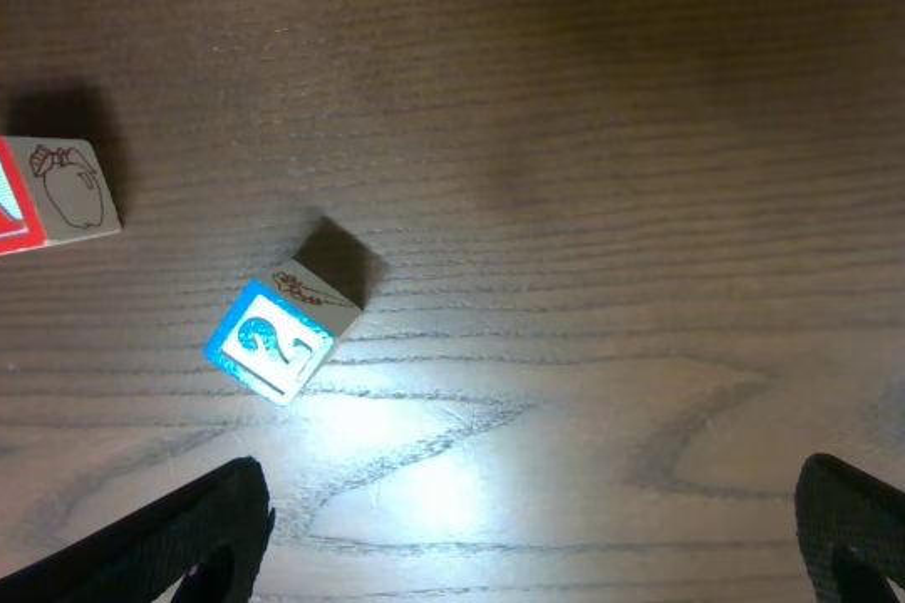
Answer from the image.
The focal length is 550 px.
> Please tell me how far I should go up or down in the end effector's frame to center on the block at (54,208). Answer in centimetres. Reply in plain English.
Move 3.2 cm up.
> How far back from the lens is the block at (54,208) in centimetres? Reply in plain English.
It's roughly 15.1 cm from the lens.
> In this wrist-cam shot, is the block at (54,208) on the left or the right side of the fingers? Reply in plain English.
left
